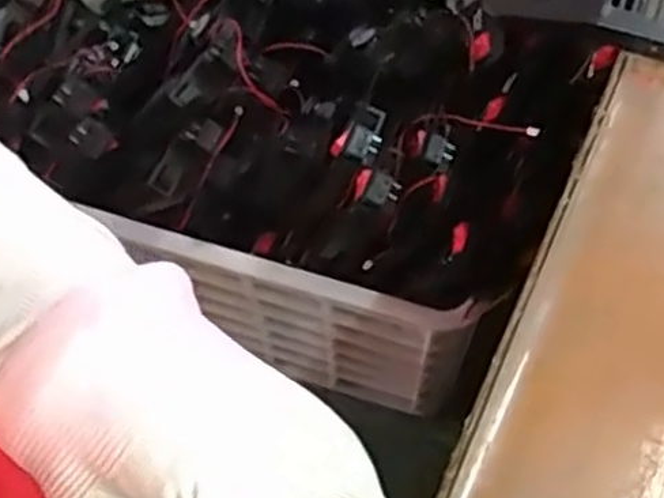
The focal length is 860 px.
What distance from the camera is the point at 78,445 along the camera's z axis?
23.4 cm

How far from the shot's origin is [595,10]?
0.38 meters

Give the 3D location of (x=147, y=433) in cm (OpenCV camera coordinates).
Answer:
(-4.7, 4.7, 22.4)

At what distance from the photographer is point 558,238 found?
13.86 inches

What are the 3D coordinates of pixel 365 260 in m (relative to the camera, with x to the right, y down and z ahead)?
(0.032, 0.011, 0.812)

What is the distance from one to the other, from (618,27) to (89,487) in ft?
0.96

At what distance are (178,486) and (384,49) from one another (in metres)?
0.71

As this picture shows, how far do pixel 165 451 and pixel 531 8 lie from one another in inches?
10.57

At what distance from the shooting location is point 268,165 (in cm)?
84.5

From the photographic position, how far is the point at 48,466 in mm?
244

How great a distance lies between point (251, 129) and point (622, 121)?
20.41 inches

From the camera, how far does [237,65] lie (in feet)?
2.66

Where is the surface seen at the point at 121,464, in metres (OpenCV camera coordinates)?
(-0.053, 0.055, 0.226)

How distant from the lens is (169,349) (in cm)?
23.8

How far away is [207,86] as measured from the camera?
0.81 meters

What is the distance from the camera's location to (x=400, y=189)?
70.1 cm
